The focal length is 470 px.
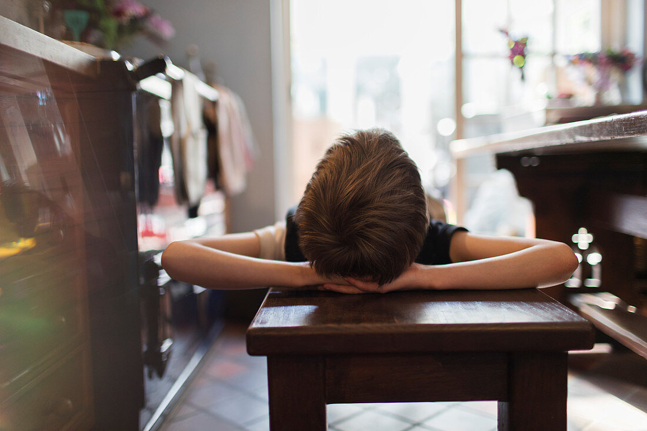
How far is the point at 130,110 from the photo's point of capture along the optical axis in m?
1.27

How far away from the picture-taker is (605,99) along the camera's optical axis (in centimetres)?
290

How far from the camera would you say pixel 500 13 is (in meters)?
3.09

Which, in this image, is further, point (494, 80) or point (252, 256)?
point (494, 80)

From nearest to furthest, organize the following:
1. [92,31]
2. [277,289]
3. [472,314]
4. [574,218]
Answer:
[472,314]
[277,289]
[92,31]
[574,218]

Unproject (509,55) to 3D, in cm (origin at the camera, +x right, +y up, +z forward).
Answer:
(91, 78, 231)

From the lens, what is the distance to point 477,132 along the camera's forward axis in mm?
3195

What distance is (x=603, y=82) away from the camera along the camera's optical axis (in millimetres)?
2783

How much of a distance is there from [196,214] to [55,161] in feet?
3.33

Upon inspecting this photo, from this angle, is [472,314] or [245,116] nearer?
[472,314]

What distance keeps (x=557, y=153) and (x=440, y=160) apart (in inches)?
63.9

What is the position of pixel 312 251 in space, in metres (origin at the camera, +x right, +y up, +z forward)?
(-0.02, -0.06, 0.78)

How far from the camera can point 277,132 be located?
9.81 feet

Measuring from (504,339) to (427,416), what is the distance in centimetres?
89

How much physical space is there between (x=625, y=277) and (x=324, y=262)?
1.45 meters

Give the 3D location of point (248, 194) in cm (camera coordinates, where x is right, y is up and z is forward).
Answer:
(-46, 13, 290)

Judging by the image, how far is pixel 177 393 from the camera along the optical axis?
5.22 feet

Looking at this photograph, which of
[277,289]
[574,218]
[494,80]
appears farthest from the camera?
[494,80]

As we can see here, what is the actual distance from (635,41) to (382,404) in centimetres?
283

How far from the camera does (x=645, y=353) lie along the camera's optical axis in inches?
42.9

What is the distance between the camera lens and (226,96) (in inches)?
91.7

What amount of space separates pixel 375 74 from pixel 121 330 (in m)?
2.57

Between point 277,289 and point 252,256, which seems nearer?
point 277,289
